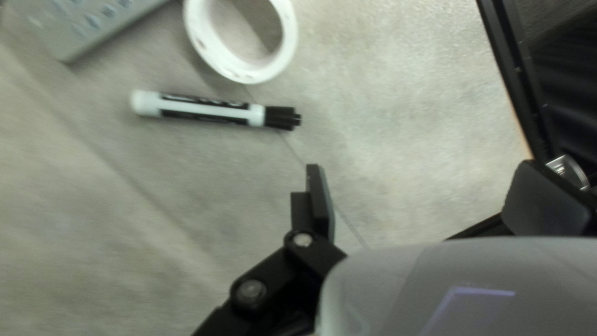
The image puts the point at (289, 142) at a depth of 25.3 centimeters.
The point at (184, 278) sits 31.1 centimeters from the camera.
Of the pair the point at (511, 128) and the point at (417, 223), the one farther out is the point at (417, 223).
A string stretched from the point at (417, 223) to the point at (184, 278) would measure 21.8 centimeters.
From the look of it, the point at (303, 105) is 24.1 centimeters from the camera.
